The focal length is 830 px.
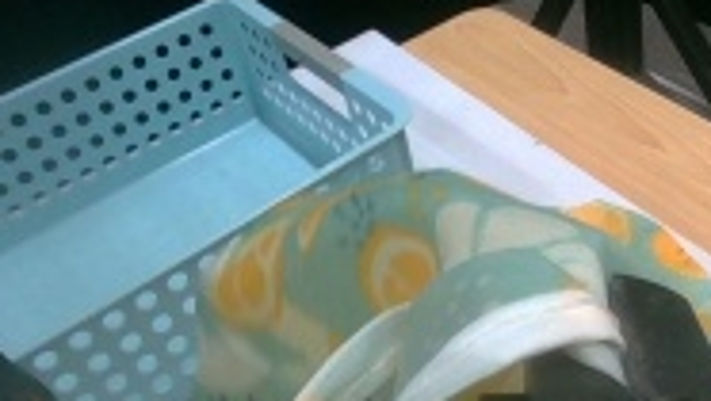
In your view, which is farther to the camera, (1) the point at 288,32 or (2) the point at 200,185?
(2) the point at 200,185

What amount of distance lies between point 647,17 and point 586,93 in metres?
1.17

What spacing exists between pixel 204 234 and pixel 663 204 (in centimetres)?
26.4

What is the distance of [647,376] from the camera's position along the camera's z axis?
0.08m

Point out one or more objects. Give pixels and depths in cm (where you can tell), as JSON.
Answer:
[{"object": "printed cloth", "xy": [368, 253]}, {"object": "strap", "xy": [426, 368], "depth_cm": 10.1}, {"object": "basket", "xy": [193, 55], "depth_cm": 55.1}]

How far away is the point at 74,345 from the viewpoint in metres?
0.36

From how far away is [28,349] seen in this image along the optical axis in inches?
13.73

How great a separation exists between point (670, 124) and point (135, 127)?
33.0 centimetres

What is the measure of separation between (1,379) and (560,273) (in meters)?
0.14

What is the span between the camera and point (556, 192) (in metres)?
0.46

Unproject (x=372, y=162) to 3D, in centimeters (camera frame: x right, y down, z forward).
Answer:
(0.9, -1.7, 39.4)

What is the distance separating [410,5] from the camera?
1408 mm

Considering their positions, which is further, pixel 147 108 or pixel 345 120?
pixel 147 108

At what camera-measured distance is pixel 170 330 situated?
0.38 metres

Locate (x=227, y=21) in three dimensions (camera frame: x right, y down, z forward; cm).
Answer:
(-7.4, -10.8, 55.1)

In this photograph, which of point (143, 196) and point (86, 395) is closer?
point (86, 395)

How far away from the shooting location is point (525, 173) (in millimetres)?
477

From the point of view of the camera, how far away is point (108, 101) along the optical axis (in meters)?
0.54
